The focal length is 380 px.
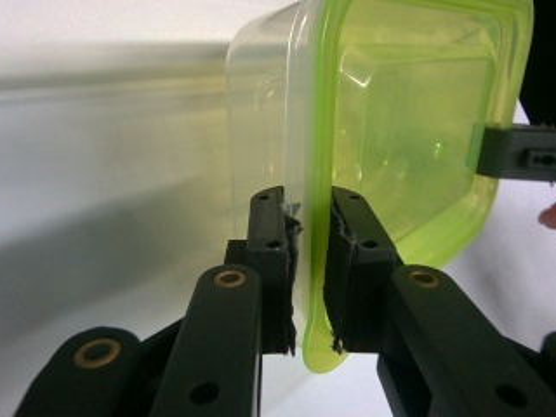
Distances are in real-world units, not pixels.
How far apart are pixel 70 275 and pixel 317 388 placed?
11.3 cm

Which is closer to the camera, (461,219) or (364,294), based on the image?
(364,294)

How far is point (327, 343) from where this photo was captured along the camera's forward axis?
10.2cm

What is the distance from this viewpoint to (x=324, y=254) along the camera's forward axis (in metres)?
0.096

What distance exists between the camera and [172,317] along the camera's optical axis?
0.446 feet

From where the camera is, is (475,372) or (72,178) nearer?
(475,372)

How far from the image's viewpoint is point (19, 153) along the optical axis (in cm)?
12.1

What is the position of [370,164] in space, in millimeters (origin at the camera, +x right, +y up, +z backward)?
(42, 20, -172)

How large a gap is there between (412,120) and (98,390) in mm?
169

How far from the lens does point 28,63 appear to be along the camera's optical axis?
0.120 metres

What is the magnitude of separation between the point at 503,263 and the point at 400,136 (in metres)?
0.186

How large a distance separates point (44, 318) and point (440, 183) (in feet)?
0.583

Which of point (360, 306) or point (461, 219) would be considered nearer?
point (360, 306)

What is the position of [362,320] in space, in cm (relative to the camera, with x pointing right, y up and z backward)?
(1.8, -2.4, -8.1)

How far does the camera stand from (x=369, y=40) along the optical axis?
15.2cm

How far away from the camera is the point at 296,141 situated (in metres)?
0.093

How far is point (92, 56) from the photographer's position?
0.133 metres

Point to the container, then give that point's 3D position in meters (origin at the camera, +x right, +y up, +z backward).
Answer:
(412, 112), at (0.063, 0.045, -0.177)
